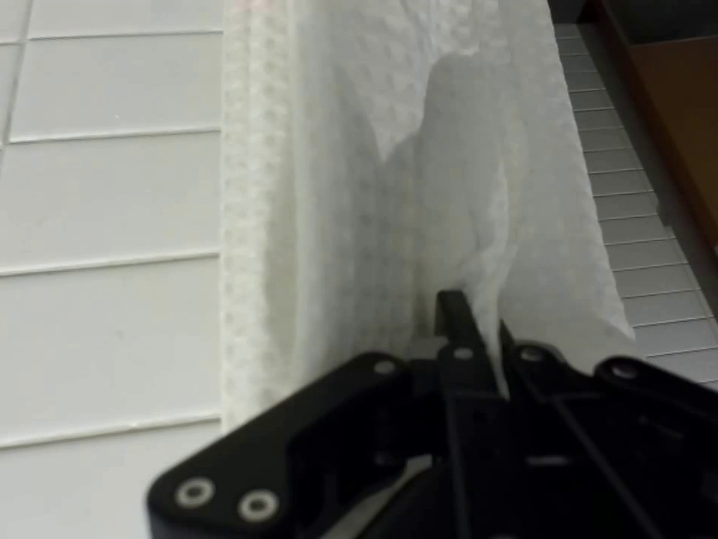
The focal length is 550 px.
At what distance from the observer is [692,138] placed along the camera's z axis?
1.488 metres

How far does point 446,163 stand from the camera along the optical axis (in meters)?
0.199

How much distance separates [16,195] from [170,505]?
0.819 ft

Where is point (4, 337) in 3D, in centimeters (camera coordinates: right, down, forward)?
(-15.5, 3.0, 24.3)

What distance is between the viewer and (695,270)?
142.8 centimetres

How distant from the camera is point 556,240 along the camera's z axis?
0.192 meters

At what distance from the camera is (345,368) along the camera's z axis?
0.118 meters

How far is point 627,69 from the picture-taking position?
1651 millimetres

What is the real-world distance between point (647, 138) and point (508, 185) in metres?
1.633

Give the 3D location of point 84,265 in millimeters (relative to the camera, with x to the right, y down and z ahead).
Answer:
(-128, -2, 258)

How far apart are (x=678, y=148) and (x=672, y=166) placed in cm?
5.0

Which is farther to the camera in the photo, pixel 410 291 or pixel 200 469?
pixel 410 291

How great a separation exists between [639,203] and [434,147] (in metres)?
1.535

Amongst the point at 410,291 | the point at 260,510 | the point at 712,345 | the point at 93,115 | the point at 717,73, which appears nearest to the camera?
the point at 260,510

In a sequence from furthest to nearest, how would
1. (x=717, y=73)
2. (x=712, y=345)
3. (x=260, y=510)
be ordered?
(x=717, y=73) > (x=712, y=345) > (x=260, y=510)

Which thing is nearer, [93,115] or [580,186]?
[580,186]

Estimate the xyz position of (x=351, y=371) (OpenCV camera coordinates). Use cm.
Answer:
(-0.2, 2.2, 11.6)

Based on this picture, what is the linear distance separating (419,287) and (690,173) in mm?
1529

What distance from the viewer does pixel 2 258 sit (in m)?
0.259

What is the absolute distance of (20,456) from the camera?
22.3 cm

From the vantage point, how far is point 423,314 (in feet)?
0.601

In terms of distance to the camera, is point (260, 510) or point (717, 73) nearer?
point (260, 510)

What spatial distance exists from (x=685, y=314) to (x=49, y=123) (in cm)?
146.8
